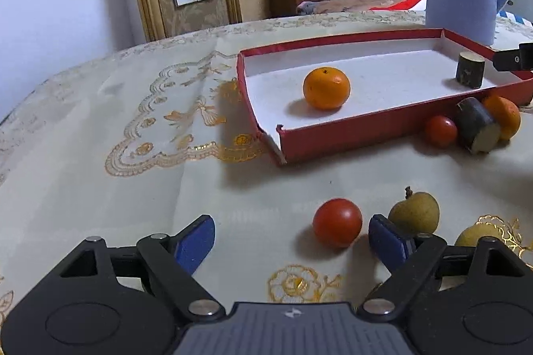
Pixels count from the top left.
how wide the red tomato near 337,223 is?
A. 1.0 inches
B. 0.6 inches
A

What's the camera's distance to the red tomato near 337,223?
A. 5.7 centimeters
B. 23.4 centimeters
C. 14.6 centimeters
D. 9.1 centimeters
C

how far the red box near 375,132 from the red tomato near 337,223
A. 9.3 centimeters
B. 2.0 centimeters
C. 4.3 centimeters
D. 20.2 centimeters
A

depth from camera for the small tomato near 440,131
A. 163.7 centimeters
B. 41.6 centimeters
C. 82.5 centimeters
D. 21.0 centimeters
D

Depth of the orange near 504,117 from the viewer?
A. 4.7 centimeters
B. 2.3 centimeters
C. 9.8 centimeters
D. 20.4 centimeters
D

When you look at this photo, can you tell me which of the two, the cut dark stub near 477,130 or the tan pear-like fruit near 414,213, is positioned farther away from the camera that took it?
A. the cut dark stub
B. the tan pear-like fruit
A

